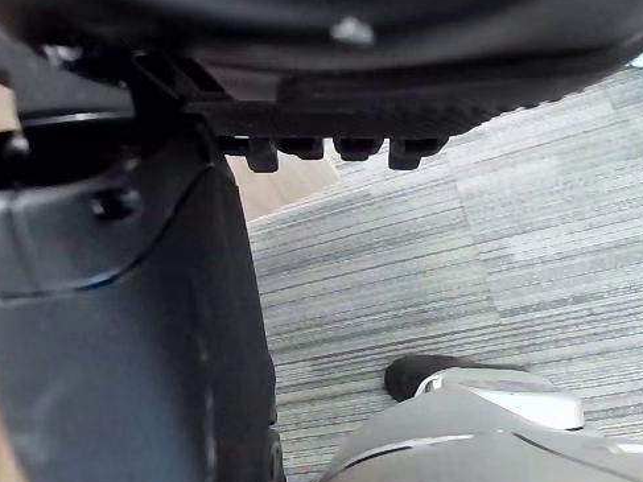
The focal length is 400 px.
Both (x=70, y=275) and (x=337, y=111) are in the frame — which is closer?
(x=70, y=275)

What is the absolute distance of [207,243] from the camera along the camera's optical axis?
60 mm

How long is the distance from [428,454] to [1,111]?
43.8 centimetres

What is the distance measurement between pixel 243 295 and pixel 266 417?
0.99 inches

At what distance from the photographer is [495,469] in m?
0.066

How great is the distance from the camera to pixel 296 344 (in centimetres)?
63.0

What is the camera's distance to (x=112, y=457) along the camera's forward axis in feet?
0.171

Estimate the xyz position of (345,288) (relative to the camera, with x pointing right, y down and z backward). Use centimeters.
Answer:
(3.6, 7.7, -63.4)

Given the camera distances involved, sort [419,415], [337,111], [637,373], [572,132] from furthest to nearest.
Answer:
[572,132], [637,373], [419,415], [337,111]

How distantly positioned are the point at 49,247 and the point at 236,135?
4.7cm

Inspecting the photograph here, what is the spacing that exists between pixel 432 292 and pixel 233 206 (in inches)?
22.05

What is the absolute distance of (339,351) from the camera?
60.8cm

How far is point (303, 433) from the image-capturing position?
58.9cm

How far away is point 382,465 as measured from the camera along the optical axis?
0.080 m

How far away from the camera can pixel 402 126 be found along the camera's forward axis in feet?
0.267

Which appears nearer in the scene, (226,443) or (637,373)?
(226,443)

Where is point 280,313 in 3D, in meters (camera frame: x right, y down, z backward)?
(-0.068, 0.121, -0.654)

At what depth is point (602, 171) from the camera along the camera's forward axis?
57.5 centimetres

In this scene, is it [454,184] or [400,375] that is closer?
[400,375]

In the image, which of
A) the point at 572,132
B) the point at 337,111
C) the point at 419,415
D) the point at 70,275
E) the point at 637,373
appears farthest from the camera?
the point at 572,132

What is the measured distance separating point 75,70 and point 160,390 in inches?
1.65

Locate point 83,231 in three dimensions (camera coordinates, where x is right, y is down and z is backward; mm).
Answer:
(-28, -1, -45)

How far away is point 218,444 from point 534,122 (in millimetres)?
691
